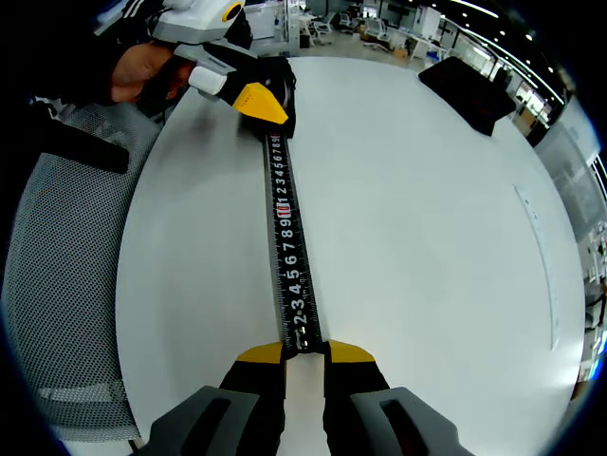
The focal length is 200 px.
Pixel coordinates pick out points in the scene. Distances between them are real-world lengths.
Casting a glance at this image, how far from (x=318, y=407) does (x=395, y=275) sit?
111 mm

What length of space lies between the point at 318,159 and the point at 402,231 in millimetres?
105

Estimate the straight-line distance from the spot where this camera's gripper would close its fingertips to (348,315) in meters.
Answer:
0.027

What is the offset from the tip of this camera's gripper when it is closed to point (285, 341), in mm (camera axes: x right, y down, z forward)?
(-16, -5, -22)

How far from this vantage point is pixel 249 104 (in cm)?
14.8

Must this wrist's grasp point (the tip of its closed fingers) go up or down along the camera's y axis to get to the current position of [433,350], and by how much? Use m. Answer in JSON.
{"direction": "down", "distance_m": 0.022}

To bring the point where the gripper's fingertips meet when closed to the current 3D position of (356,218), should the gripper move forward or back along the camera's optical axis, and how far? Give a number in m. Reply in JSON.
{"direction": "forward", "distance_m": 0.031}

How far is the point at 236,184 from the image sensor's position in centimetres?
16.8

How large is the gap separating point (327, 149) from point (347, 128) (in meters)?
0.050

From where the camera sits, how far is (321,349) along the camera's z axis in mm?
104

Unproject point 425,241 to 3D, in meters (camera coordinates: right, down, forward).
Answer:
(0.100, 0.000, 0.148)

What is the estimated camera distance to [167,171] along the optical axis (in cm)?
18.4

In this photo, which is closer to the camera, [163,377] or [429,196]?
[163,377]

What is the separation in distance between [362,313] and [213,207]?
14.6 centimetres

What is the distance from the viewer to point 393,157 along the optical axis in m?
0.188

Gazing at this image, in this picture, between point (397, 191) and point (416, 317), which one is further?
point (397, 191)

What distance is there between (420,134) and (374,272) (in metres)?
0.210

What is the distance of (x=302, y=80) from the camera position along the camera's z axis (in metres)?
0.276

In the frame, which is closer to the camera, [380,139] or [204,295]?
[204,295]

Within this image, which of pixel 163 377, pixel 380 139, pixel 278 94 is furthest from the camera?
pixel 380 139

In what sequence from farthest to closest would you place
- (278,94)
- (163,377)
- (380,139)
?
(380,139) > (278,94) > (163,377)

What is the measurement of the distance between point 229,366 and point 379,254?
0.137 metres

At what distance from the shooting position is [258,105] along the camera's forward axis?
0.151m

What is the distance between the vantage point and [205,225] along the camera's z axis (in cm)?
15.2

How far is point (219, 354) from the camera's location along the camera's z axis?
0.379 feet

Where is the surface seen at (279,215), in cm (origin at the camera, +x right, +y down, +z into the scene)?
(-1.9, -1.8, 13.8)

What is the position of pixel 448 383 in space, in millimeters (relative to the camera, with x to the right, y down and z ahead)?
(117, 117, 102)
